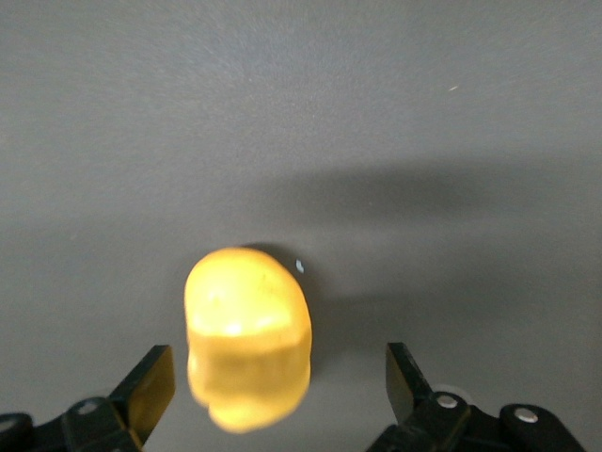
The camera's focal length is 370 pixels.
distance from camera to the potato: 16.3 centimeters
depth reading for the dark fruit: no dark fruit in view
